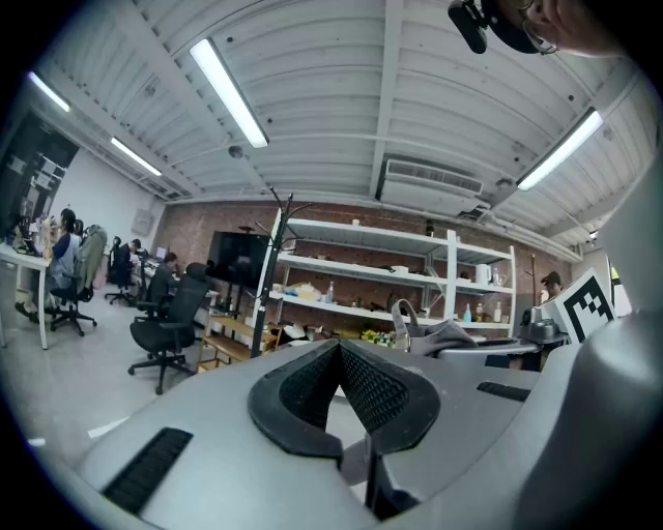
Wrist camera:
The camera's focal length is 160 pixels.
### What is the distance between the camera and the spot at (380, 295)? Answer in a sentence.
The spot at (380, 295) appears at a camera distance of 6.9 ft.

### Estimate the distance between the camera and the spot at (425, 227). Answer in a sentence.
Looking through the camera, the spot at (425, 227) is about 7.3 ft away.

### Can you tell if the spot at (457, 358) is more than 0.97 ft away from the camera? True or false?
False.

